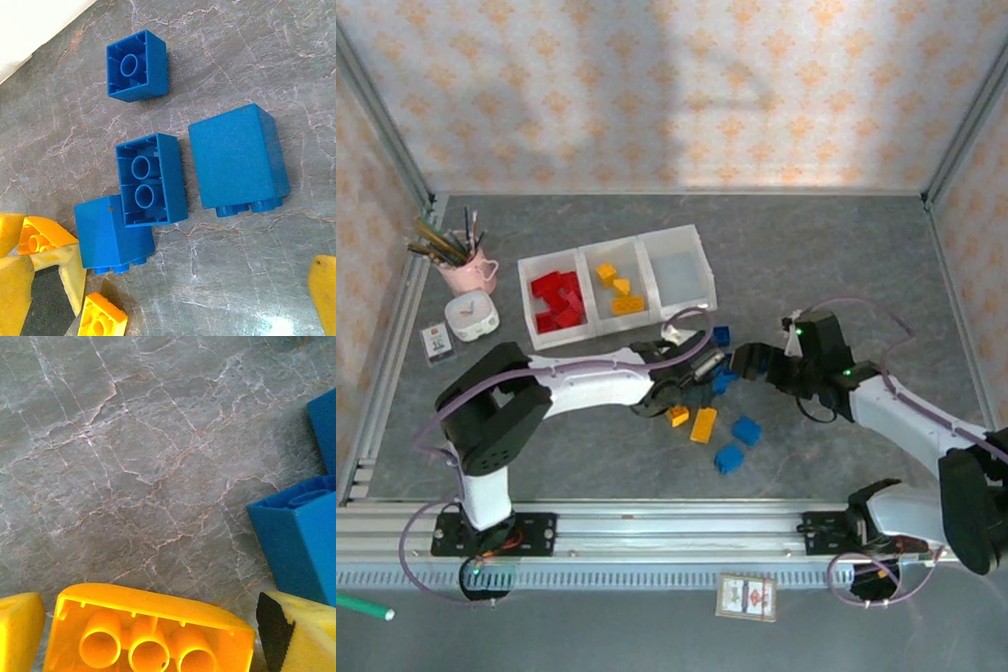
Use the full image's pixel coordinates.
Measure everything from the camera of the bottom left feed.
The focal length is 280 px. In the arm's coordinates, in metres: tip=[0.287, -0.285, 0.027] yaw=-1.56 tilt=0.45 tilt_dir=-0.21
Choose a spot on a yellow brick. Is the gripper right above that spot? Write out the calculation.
Yellow brick: at (147, 637)
Where the gripper would land: (147, 606)
Offset right in the image: about -0.001 m
Offset up in the image: about -0.006 m
Image right, in the arm's axes = (cos(yaw), sin(yaw)) = (cos(-1.56), sin(-1.56)) = (0.011, -1.000)
Image up, in the arm's axes = (-sin(yaw), cos(yaw)) = (1.000, 0.011)
Move = offset right * image right + offset up * image up = -0.001 * (0.011, -1.000) + (-0.006) * (1.000, 0.011) = (-0.006, 0.001) m
New position = tip + move = (0.287, -0.285) + (-0.006, 0.001) = (0.281, -0.284) m
Distance to move = sqrt((-0.006)^2 + 0.001^2) = 0.006 m
Lined up (within 0.02 m)? 0.006 < 0.02, so yes
